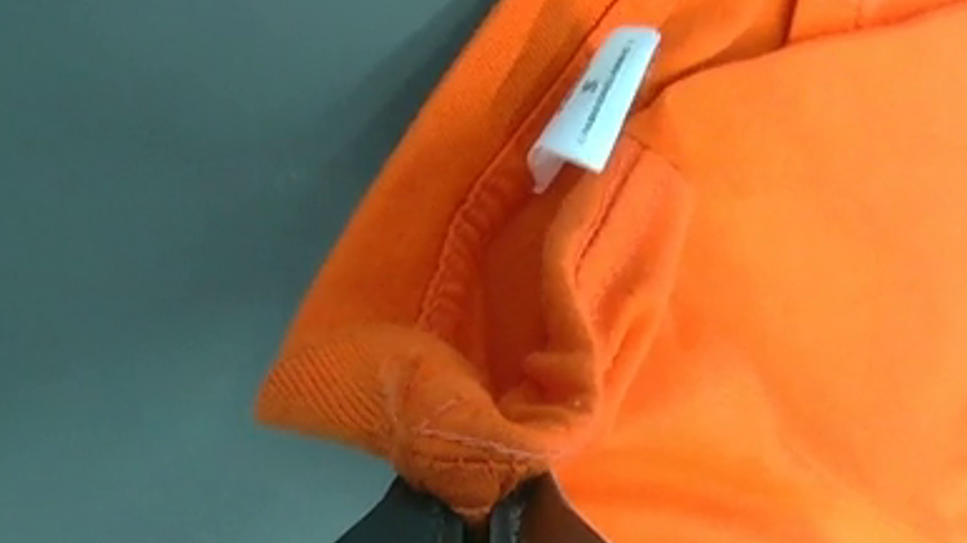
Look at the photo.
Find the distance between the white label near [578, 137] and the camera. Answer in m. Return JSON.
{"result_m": 0.160}
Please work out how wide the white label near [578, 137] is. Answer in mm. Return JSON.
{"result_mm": 10}
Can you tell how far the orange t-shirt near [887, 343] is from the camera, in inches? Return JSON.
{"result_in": 9.1}
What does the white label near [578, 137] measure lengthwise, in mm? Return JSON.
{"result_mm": 30}
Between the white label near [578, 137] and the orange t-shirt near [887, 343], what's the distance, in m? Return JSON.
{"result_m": 0.112}
